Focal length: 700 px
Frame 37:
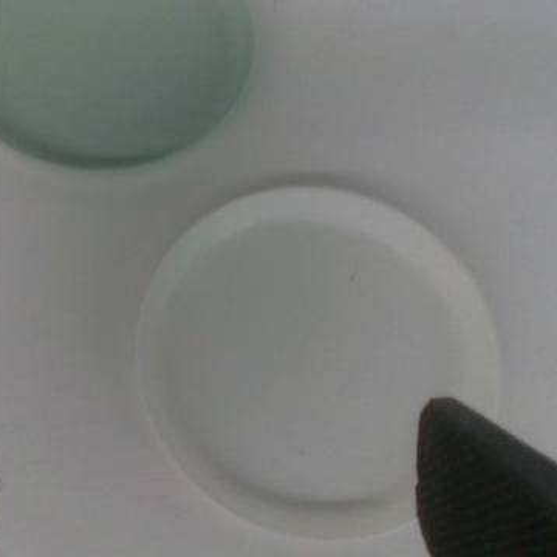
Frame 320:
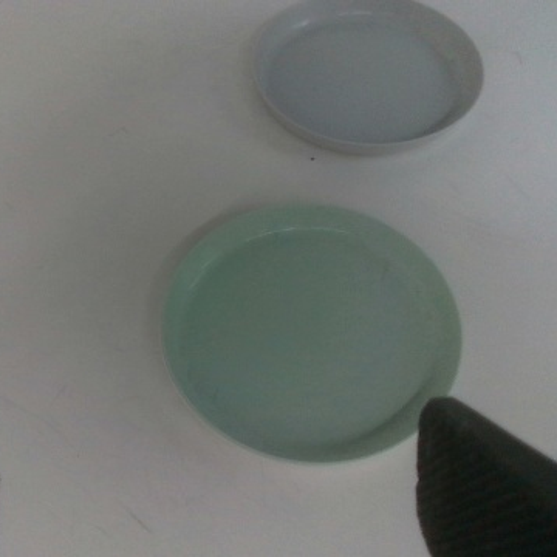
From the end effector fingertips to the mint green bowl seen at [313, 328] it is 36.9 cm.
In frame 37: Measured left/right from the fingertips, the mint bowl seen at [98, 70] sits 6.0 cm to the left.
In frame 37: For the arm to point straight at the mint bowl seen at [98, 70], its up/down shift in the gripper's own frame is 3.7 cm up.
